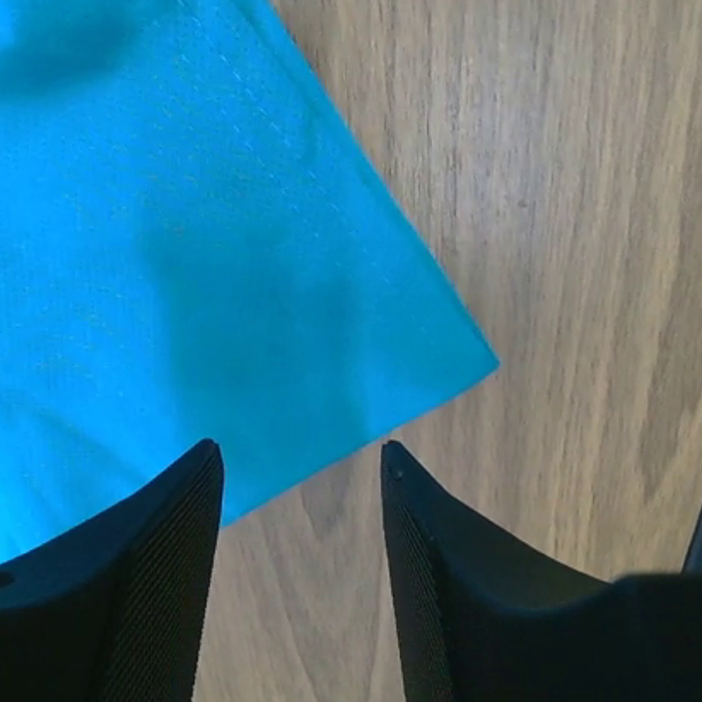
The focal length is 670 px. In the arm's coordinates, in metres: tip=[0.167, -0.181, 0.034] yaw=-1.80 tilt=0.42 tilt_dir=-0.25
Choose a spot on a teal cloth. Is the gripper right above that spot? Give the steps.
Teal cloth: at (87, 233)
Going straight down, the gripper lands at: (302, 396)
Error right in the image ~ -0.046 m
Error up in the image ~ 0.044 m
Image right, in the arm's axes = (cos(yaw), sin(yaw)) = (cos(-1.80), sin(-1.80)) = (-0.227, -0.974)
Image up, in the arm's axes = (-sin(yaw), cos(yaw)) = (0.974, -0.227)
Move = error right * image right + error up * image up = -0.046 * (-0.227, -0.974) + 0.044 * (0.974, -0.227) = (0.053, 0.035) m
Goal = tip + move = (0.167, -0.181) + (0.053, 0.035) = (0.220, -0.146) m
Distance to move = sqrt(0.053**2 + 0.035**2) = 0.064 m
Lined up (within 0.02 m)? 0.064 >= 0.02, so no
